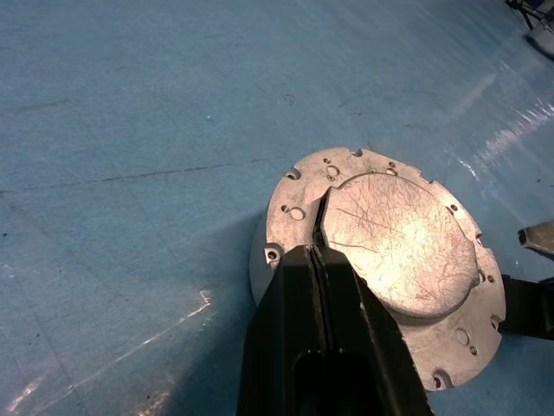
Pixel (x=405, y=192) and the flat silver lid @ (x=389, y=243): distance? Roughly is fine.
24 mm
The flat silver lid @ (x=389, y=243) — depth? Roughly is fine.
111 mm
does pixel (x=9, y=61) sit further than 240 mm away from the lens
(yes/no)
No
